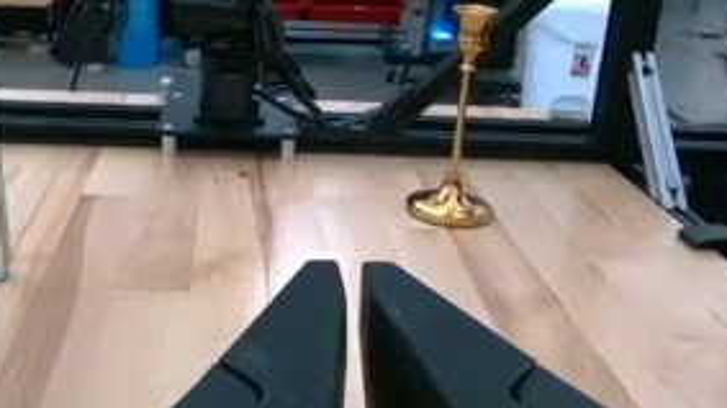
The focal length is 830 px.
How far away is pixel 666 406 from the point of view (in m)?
0.444

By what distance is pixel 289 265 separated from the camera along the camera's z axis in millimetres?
549

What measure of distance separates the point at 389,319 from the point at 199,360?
36.5cm

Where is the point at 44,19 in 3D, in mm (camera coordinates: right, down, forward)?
(-931, -539, 2321)

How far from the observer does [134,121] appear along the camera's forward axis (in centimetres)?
74.3

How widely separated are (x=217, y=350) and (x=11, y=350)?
0.108 m

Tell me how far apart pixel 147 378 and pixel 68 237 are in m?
0.182

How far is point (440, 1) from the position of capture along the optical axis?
142.01 inches

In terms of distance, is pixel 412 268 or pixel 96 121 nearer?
pixel 412 268

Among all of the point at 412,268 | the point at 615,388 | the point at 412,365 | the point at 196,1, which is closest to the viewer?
the point at 412,365

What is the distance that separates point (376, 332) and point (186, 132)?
65.8 centimetres

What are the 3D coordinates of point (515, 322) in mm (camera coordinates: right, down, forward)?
(88, 70, 511)

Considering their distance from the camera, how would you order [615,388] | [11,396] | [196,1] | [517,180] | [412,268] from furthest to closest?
[517,180], [196,1], [412,268], [615,388], [11,396]

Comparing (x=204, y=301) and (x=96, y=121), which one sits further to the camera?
(x=96, y=121)

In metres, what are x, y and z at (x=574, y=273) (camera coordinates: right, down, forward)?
(0.140, 0.046, 0.581)

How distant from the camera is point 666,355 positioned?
0.494 metres

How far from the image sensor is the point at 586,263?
601mm

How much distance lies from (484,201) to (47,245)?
346 mm

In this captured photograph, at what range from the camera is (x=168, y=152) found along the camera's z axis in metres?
0.726

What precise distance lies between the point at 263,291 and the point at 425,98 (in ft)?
1.115

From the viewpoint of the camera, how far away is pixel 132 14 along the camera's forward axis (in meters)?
2.998

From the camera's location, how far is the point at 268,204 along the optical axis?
644 millimetres

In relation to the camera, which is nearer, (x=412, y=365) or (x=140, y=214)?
(x=412, y=365)
